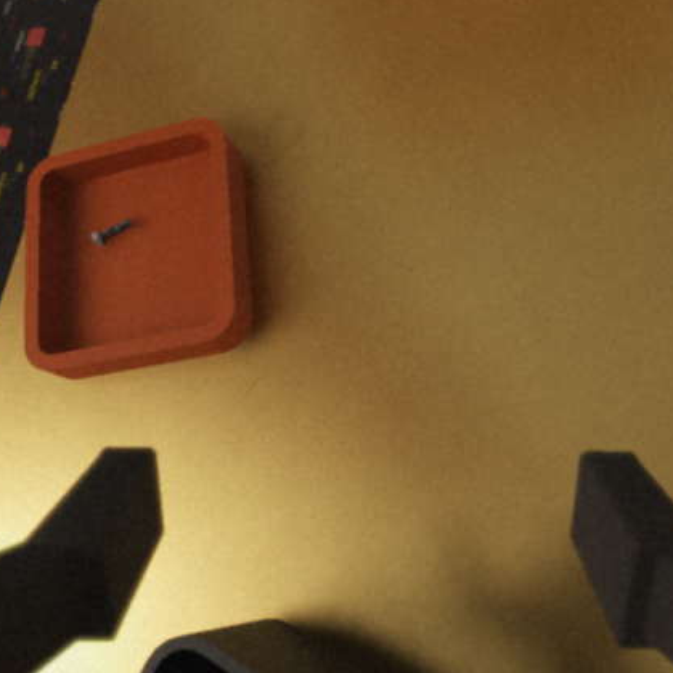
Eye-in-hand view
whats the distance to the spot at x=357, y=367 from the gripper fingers 0.175 m.
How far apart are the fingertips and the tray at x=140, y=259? 0.242 m.
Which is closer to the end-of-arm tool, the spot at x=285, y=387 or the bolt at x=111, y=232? The spot at x=285, y=387.
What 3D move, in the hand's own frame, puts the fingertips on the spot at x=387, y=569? 0.007 m to the right; 0.103 m down; 0.124 m forward.
